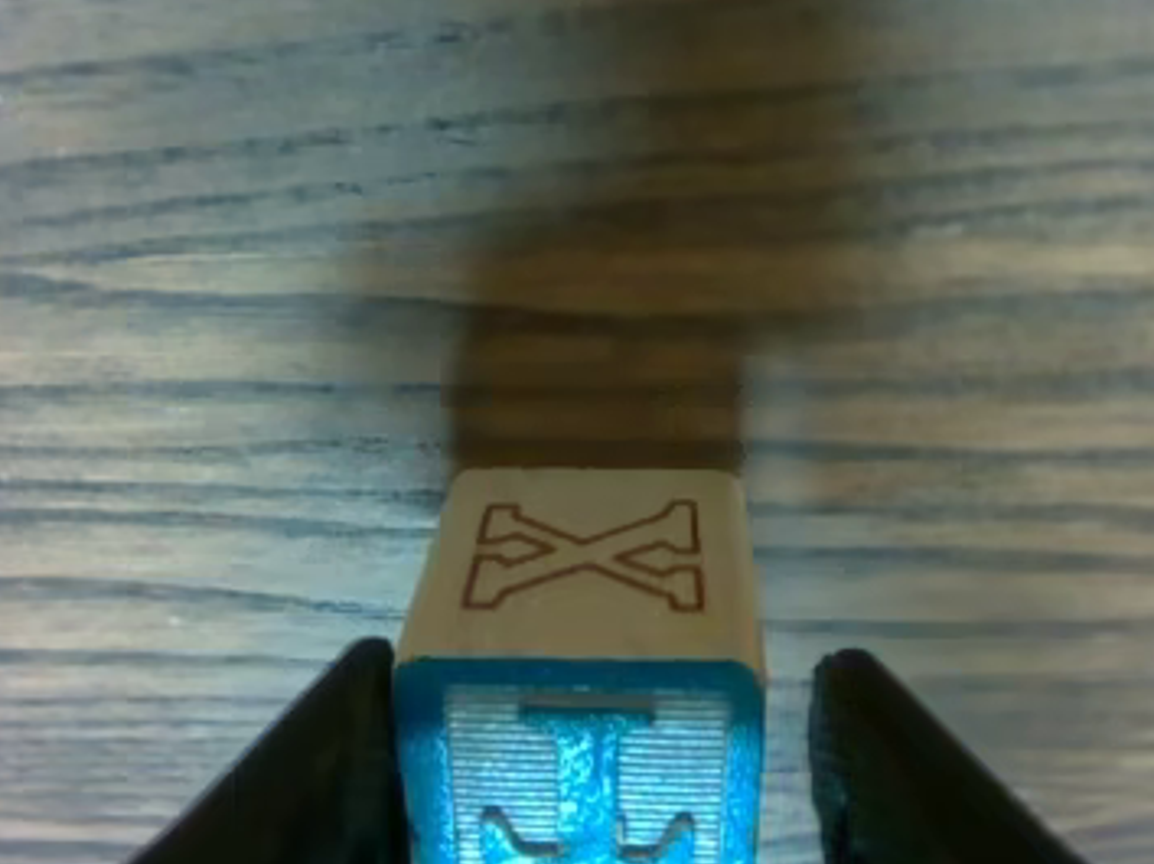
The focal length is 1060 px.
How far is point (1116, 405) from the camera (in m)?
0.105
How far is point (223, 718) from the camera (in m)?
0.122
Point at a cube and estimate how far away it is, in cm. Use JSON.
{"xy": [578, 670], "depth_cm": 8.3}
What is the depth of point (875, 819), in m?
0.074
